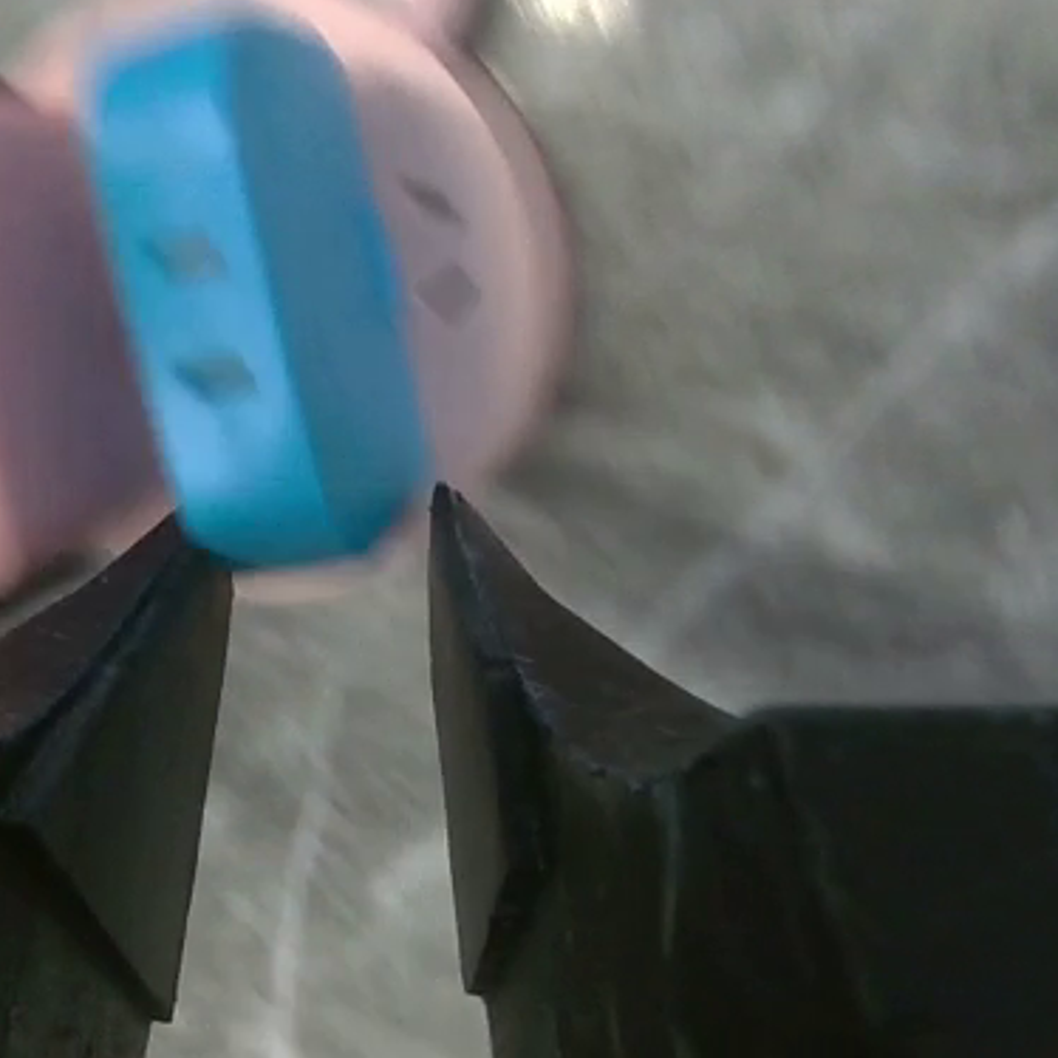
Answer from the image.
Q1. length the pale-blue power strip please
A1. approximately 6.1 centimetres

